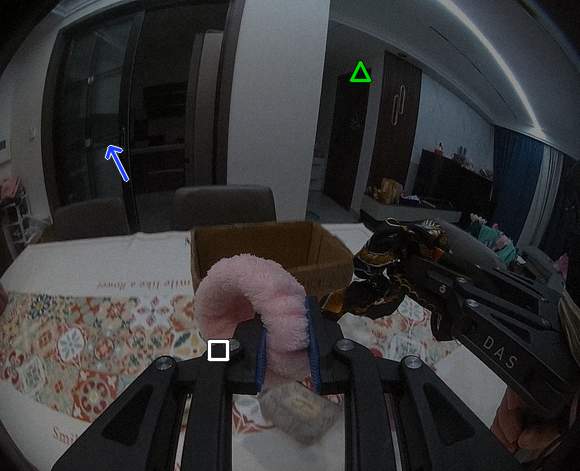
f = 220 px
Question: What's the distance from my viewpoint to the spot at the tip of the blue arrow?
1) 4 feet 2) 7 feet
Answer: 2)

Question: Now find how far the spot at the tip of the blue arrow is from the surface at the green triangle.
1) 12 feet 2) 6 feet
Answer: 1)

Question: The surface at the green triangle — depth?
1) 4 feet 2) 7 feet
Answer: 2)

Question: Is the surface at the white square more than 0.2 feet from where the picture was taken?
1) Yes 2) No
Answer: 1)

